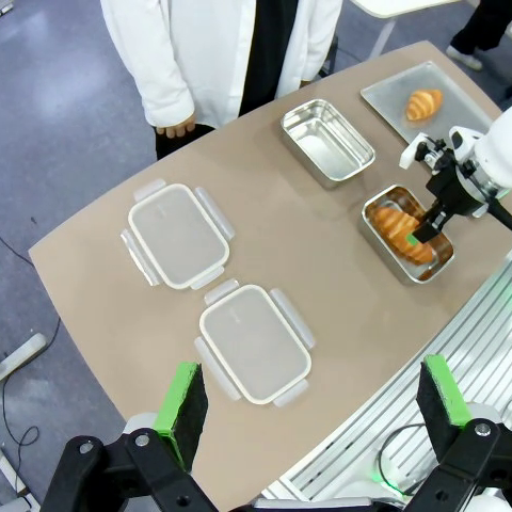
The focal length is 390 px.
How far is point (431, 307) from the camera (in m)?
0.733
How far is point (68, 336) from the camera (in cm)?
137.0
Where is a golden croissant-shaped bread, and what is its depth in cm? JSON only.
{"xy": [425, 101], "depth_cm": 85.8}
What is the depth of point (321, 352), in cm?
65.7
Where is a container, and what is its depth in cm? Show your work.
Position in the image: (335, 154)
Endpoints: (296, 108), (354, 175)
Size in pixels = sqrt((354 - 296)^2 + (175 - 108)^2) = 89 px
True size ≈ 18.5 cm
Distance from the camera = focal length * true size / size in pixels = 390 * 18.5 / 89 = 81.1 cm
